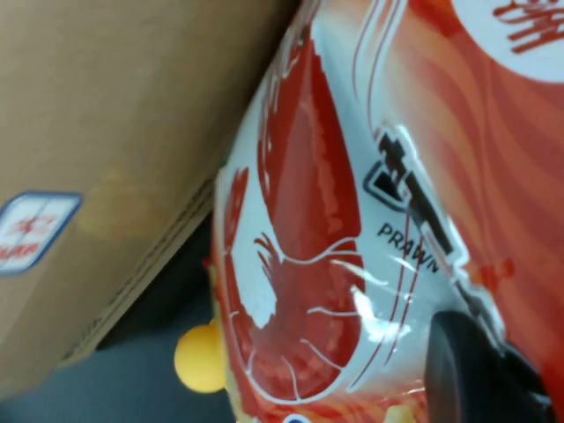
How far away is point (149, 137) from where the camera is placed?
0.551 ft

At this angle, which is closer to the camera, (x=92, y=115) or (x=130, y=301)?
(x=92, y=115)

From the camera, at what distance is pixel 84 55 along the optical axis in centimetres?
12.1

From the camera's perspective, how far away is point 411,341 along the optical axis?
0.341ft

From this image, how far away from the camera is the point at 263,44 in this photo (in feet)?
0.544

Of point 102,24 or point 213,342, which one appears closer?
point 102,24

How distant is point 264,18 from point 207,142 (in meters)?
0.057

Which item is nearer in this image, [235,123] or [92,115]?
[92,115]

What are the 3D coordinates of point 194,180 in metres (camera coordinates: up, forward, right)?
(0.016, 0.220, -0.035)

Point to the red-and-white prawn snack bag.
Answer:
[300, 238]

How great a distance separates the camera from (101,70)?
12.9 cm

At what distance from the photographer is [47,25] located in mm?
109

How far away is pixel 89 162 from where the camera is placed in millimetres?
159

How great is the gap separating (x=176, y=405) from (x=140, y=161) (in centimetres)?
18.3

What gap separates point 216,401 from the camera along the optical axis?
295 mm

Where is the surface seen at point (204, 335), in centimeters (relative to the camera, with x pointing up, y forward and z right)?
(-4.9, 22.3, -3.1)

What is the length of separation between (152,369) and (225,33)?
229mm
